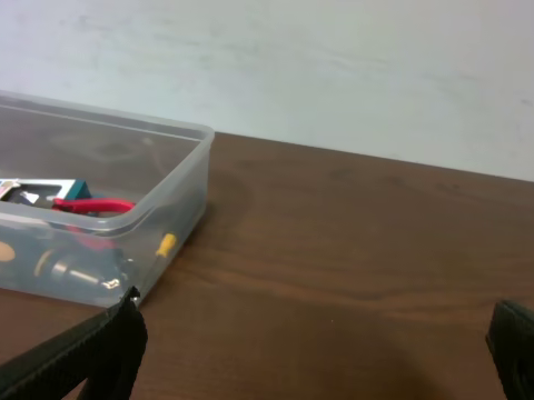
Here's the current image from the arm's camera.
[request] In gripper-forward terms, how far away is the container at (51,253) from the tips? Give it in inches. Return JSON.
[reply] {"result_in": 5.5}
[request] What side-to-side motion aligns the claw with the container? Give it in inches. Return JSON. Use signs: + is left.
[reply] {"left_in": 7.3}
